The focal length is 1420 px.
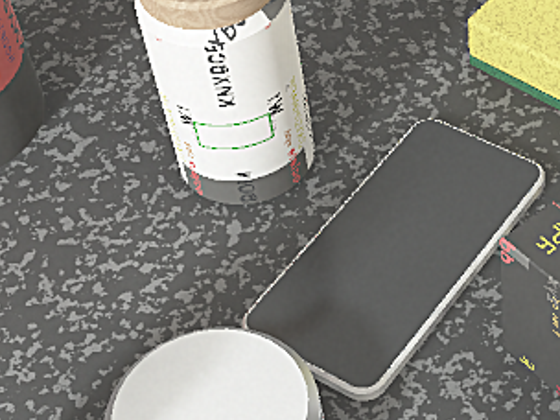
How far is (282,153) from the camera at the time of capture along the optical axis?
0.653 meters

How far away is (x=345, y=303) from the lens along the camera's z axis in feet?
2.036

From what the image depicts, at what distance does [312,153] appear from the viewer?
67.9 cm

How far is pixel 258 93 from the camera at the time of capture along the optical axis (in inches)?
24.39

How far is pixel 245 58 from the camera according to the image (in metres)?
0.603

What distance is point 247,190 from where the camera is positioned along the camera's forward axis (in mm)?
662

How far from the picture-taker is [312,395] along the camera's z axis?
22.12 inches

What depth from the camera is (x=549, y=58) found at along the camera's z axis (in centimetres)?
67.1
